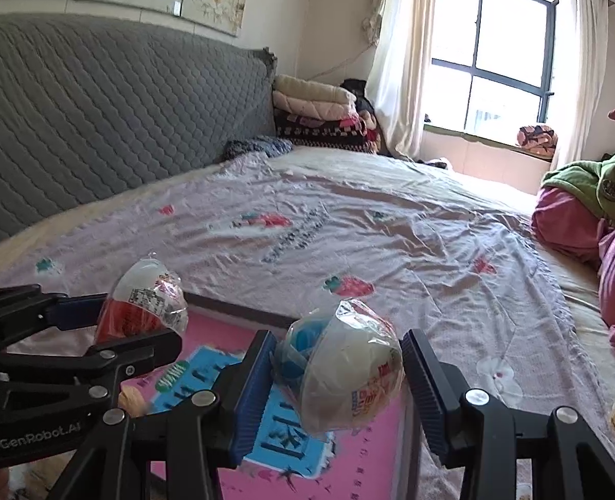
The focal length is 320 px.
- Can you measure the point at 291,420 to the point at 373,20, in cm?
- roughly 287.8 cm
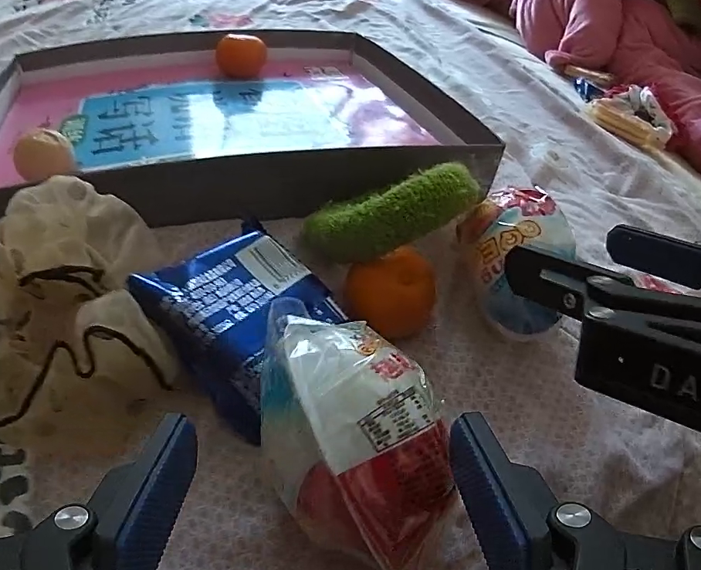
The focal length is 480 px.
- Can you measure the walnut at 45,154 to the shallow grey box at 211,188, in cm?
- roughly 9.1 cm
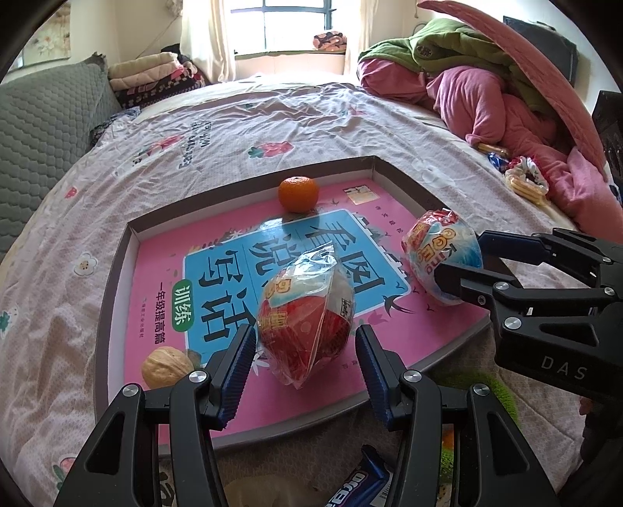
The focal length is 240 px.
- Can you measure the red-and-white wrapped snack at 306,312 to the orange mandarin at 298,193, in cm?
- roughly 15.0 cm
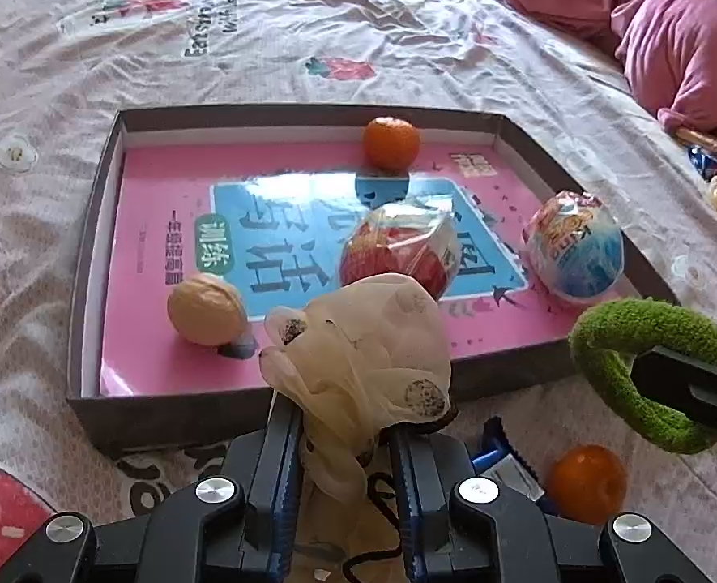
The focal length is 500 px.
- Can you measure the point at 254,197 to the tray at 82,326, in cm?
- roughly 14.4 cm
